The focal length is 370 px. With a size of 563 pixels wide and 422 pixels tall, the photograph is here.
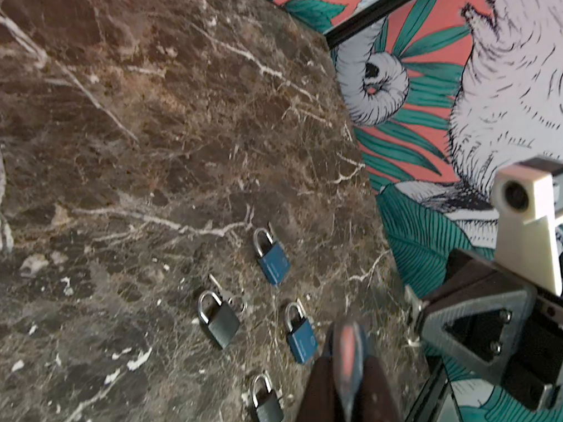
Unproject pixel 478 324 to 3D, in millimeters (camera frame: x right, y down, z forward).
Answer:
(136, 73, 249)

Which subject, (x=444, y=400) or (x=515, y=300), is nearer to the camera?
(x=515, y=300)

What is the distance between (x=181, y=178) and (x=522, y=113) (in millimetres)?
637

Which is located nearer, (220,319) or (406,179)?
(220,319)

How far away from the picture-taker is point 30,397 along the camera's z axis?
0.919ft

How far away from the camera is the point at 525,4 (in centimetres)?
62.9

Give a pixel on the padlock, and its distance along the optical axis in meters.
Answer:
[346,344], 0.092 meters

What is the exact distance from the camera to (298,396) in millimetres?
456

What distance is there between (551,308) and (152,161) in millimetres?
358

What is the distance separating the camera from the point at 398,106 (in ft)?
2.653

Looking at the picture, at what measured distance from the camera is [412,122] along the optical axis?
2.597 ft

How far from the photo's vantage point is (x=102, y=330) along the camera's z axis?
12.60 inches

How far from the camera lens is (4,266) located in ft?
0.937

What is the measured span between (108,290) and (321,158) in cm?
40.2

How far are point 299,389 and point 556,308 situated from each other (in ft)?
0.998

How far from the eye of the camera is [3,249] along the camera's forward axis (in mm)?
288

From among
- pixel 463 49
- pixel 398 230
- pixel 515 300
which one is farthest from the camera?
pixel 398 230

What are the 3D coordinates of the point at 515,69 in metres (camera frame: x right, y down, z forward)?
(0.463, -0.261, 0.653)
